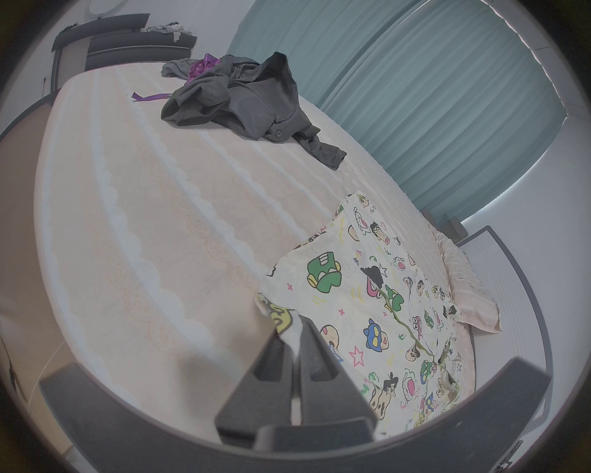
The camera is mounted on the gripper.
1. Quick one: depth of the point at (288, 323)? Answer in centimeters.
7.7 cm
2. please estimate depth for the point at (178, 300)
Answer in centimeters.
9.5 cm
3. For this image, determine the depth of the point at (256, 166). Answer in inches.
8.9 in
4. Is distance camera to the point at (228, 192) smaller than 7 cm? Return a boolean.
false
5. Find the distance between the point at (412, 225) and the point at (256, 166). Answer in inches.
27.0 in
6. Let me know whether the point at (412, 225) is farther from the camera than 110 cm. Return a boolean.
false
